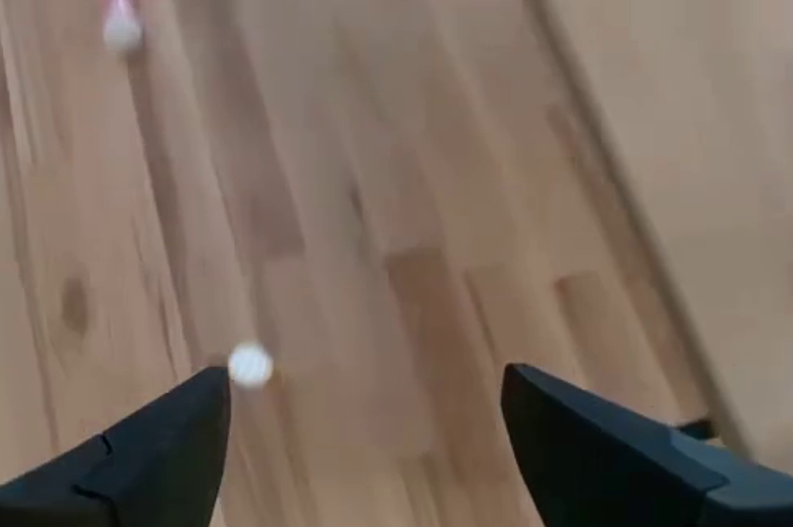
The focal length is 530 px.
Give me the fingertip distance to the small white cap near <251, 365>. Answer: 22.1 cm
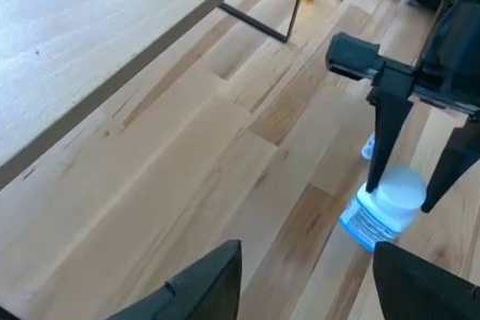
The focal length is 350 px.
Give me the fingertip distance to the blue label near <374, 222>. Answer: 19.9 cm
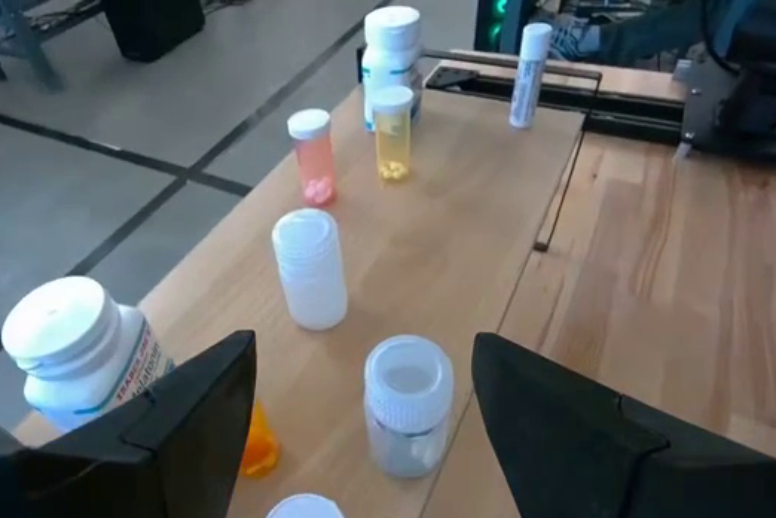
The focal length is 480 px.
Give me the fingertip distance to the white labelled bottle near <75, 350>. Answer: 12.1 cm
